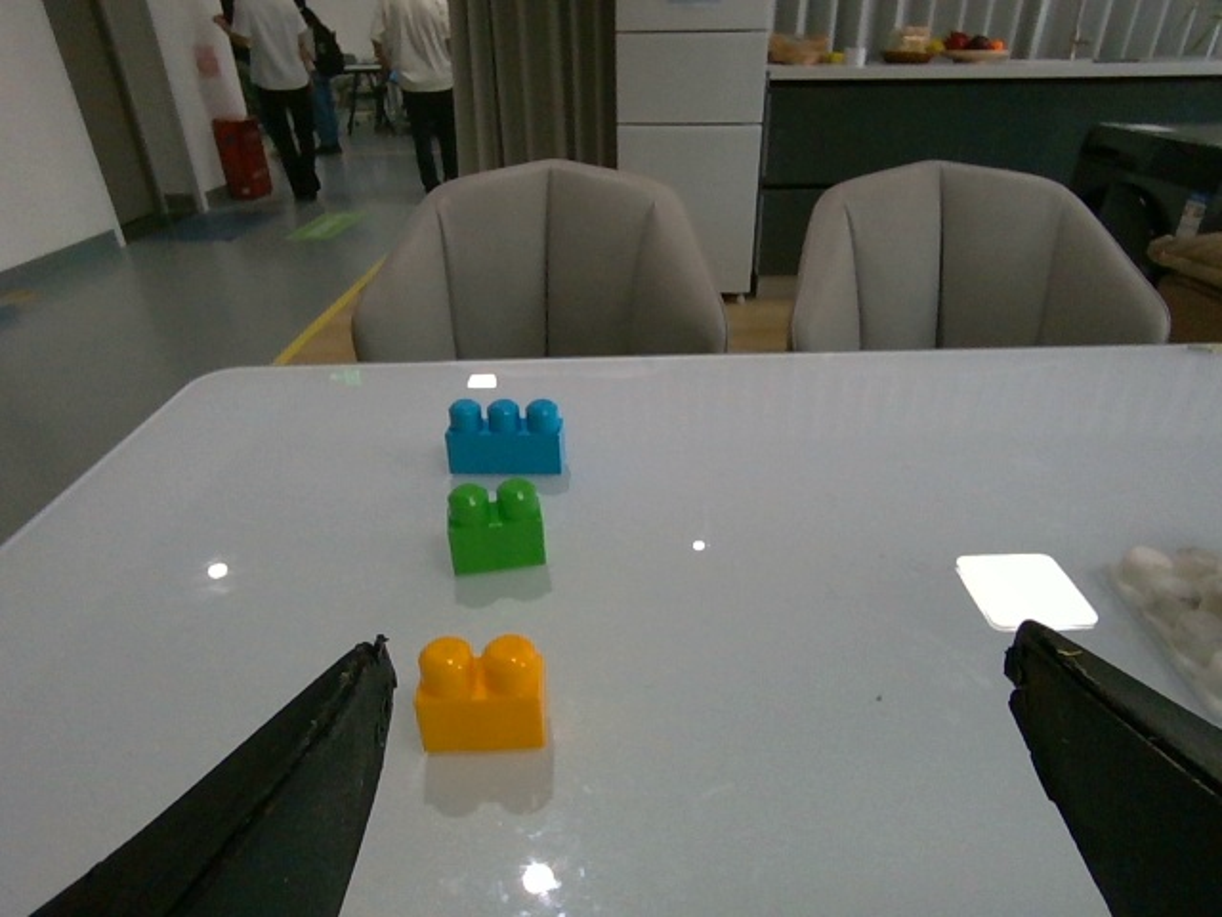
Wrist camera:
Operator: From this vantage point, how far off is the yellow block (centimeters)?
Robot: 37.7 cm or so.
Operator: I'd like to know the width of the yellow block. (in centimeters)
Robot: About 6.4 cm, judging by the image.
